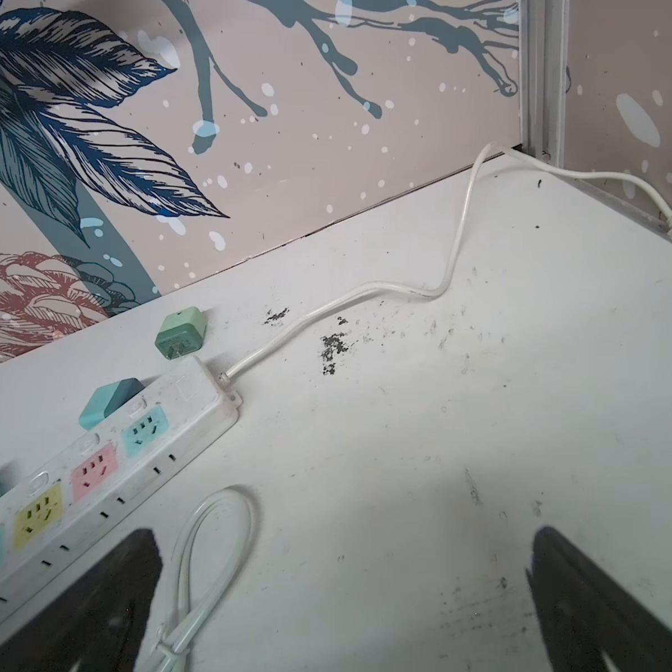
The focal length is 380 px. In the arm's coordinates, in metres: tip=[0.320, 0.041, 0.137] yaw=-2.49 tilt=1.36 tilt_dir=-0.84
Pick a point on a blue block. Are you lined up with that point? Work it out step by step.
Blue block: at (112, 395)
Spot straight below the gripper: (430, 665)
Gap right in the picture ~ -0.250 m
Gap up in the picture ~ 0.190 m
Picture right, in the arm's axes = (cos(yaw), sin(yaw)) = (cos(-2.49), sin(-2.49)) = (-0.795, -0.606)
Picture up, in the arm's axes = (-sin(yaw), cos(yaw)) = (0.606, -0.795)
Move = gap right * picture right + gap up * picture up = -0.250 * (-0.795, -0.606) + 0.190 * (0.606, -0.795) = (0.314, 0.000) m
Target = tip + move = (0.320, 0.041) + (0.314, 0.000) = (0.634, 0.041) m
Length of the move = sqrt(0.314**2 + 0.000**2) = 0.314 m
Lined up (within 0.02 m)? 0.314 >= 0.02, so no
